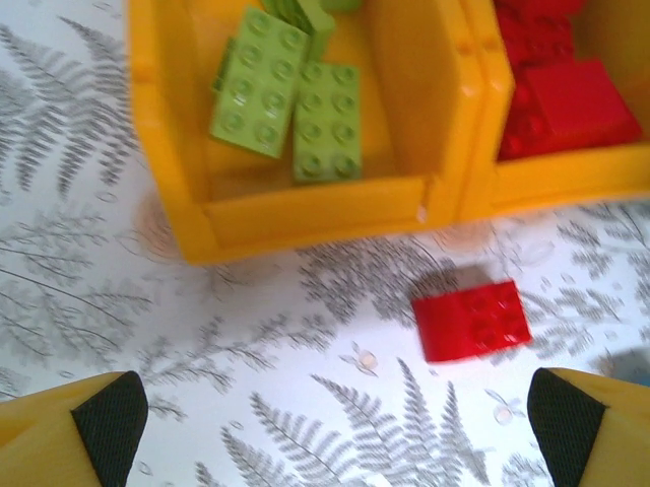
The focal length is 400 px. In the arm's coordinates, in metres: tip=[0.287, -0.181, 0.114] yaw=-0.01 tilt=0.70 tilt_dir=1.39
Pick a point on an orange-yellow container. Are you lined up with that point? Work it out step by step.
Orange-yellow container: pixel (430, 56)
Spot straight below the gripper: (305, 364)
Error right in the image ≈ 0.045 m
Error up in the image ≈ 0.120 m
Image right, in the arm's axes = (cos(yaw), sin(yaw)) = (cos(-0.01), sin(-0.01)) = (1.000, -0.010)
Image up, in the arm's axes = (-sin(yaw), cos(yaw)) = (0.010, 1.000)
Move = error right · image right + error up · image up = 0.045 · (1.000, -0.010) + 0.120 · (0.010, 1.000) = (0.046, 0.120) m
Target = tip + move = (0.287, -0.181) + (0.046, 0.120) = (0.333, -0.061) m
Distance to move = √(0.046² + 0.120²) = 0.129 m
Lined up (within 0.02 m)? 0.129 ≥ 0.02, so no
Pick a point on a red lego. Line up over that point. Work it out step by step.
Red lego: pixel (481, 320)
Spot straight below the gripper: (305, 364)
Error right in the image ≈ 0.081 m
Error up in the image ≈ 0.019 m
Image right, in the arm's axes = (cos(yaw), sin(yaw)) = (cos(-0.01), sin(-0.01)) = (1.000, -0.010)
Image up, in the arm's axes = (-sin(yaw), cos(yaw)) = (0.010, 1.000)
Move = error right · image right + error up · image up = 0.081 · (1.000, -0.010) + 0.019 · (0.010, 1.000) = (0.081, 0.018) m
Target = tip + move = (0.287, -0.181) + (0.081, 0.018) = (0.368, -0.163) m
Distance to move = √(0.081² + 0.018²) = 0.083 m
Lined up before the move (within 0.02 m)? 0.083 ≥ 0.02, so no
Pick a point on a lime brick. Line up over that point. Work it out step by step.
Lime brick: pixel (328, 111)
Spot straight below the gripper: (305, 364)
Error right in the image ≈ 0.009 m
Error up in the image ≈ 0.119 m
Image right, in the arm's axes = (cos(yaw), sin(yaw)) = (cos(-0.01), sin(-0.01)) = (1.000, -0.010)
Image up, in the arm's axes = (-sin(yaw), cos(yaw)) = (0.010, 1.000)
Move = error right · image right + error up · image up = 0.009 · (1.000, -0.010) + 0.119 · (0.010, 1.000) = (0.010, 0.119) m
Target = tip + move = (0.287, -0.181) + (0.010, 0.119) = (0.297, -0.062) m
Distance to move = √(0.010² + 0.119²) = 0.119 m
Lined up before the move (within 0.02 m)? 0.119 ≥ 0.02, so no
